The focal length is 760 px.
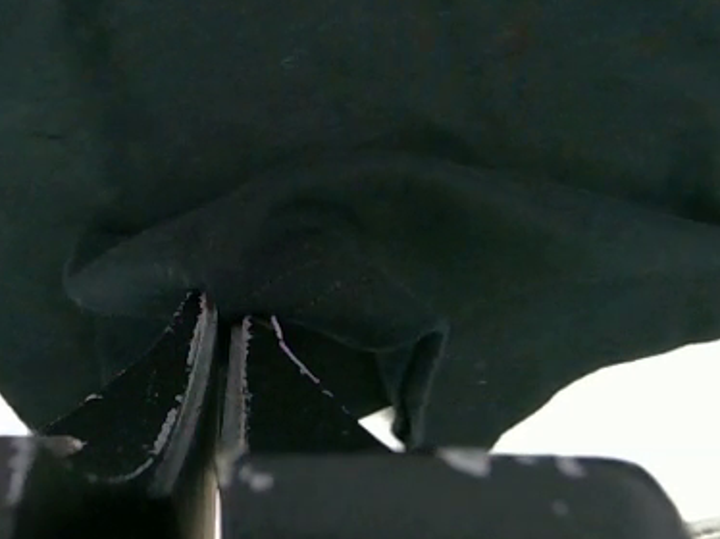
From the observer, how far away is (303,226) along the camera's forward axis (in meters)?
0.198

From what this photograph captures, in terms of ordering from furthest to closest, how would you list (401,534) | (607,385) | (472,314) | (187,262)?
(607,385)
(472,314)
(187,262)
(401,534)

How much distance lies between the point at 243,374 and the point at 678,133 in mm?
183

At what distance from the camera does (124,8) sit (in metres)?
0.194

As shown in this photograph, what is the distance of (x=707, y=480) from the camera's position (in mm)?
277

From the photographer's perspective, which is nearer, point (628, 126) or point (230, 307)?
point (230, 307)

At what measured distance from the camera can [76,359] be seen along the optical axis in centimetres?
20.3

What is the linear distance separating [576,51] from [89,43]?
0.140 meters

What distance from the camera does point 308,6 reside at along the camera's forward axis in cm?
20.7

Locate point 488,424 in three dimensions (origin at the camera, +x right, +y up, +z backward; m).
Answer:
(0.036, -0.044, -0.227)

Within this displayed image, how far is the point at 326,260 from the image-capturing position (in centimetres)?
19.2

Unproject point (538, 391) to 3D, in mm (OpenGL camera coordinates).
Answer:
(51, -35, -230)

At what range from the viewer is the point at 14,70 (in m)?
0.186

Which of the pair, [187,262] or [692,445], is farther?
[692,445]

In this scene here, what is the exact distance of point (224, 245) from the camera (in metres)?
0.183

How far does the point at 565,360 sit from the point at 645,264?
0.035m

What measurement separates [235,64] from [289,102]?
18 millimetres

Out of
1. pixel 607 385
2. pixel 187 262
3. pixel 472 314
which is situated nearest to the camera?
pixel 187 262

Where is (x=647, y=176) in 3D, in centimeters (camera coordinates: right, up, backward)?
(8.4, 2.8, -23.5)

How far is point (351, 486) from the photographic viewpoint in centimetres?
3.3

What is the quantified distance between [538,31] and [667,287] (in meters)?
0.082

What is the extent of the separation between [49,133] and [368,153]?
0.087 meters

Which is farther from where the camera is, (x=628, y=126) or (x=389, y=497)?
(x=628, y=126)
